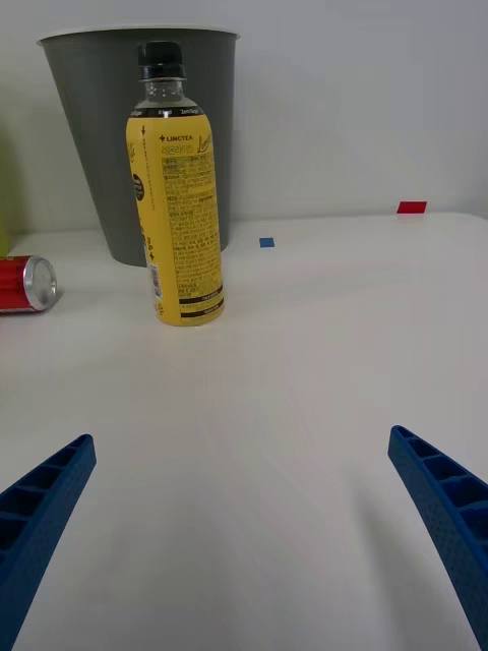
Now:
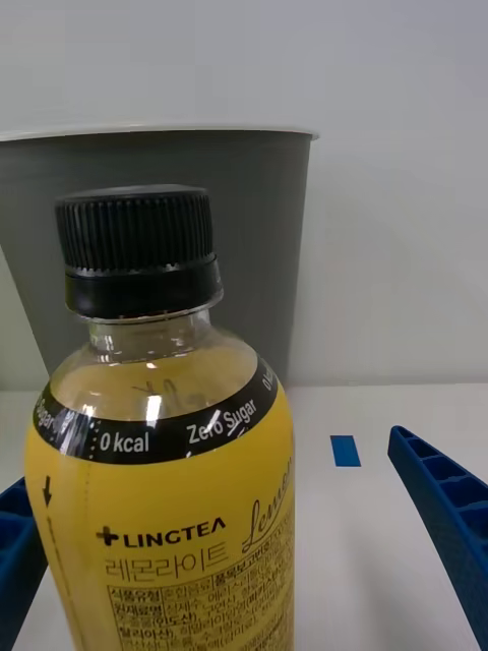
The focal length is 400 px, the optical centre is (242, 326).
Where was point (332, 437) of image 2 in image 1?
[260, 239]
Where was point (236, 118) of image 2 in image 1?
[193, 24]
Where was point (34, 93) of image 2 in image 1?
out of view
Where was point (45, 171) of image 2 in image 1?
[101, 49]
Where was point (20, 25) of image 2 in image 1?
out of view
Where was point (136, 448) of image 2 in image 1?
[172, 114]
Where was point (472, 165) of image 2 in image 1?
[345, 60]
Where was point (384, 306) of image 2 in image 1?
[296, 162]
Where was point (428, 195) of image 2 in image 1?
[319, 81]
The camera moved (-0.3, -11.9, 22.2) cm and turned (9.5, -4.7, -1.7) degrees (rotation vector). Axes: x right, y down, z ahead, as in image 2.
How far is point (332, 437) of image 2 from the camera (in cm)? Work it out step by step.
Same point in image 1: (260, 239)
Lens distortion: small
Corrected for the turn = (260, 239) rotated by (-9.5, 4.7, 1.7) degrees = (294, 307)
Shift in y = 307 - 437 = -130 px
Pixels from centre = 307 - 326 = -19 px
Depth = (focal length * move down - pixels from centre * move ahead) / shift = (400 * (-11.9) - (-19) * 22.2) / (-130) = (-4760 - (-421.8)) / (-130) = -4338.2 / (-130) = 33.4 cm
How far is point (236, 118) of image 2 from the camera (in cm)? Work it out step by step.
Same point in image 1: (193, 24)
Lens distortion: small
Corrected for the turn = (193, 24) rotated by (-9.5, 4.7, 1.7) degrees = (236, 118)
Shift in x = 236 - 236 = 0 px, too small to triangulate
Depth by eye ~ 31.7 cm
